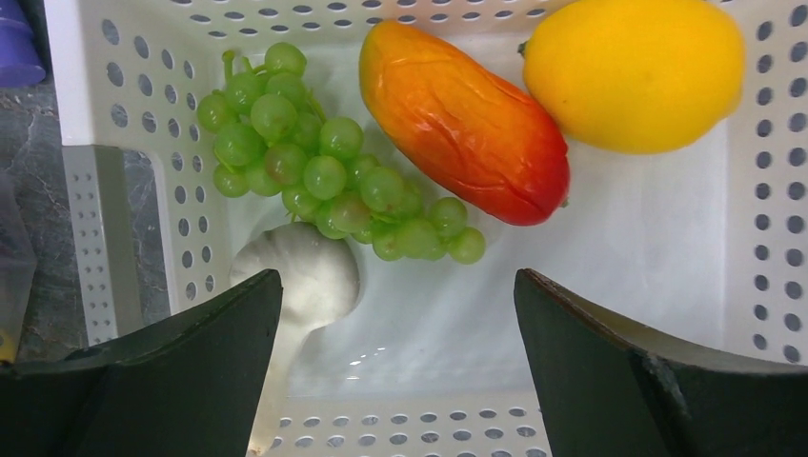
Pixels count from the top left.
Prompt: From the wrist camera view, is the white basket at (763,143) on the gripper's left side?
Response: No.

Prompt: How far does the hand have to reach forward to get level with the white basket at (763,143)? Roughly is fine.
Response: Something like 0.07 m.

